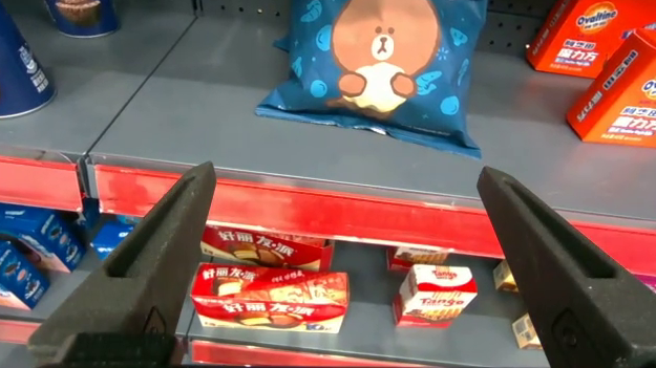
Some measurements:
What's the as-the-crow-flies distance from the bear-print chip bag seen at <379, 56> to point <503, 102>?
Somewhere around 20.2 centimeters.

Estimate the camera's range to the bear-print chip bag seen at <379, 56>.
I'd say 26.9 centimeters.

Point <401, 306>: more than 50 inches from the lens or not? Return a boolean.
false

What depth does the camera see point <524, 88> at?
The camera is 42.1 centimeters from point <524, 88>.

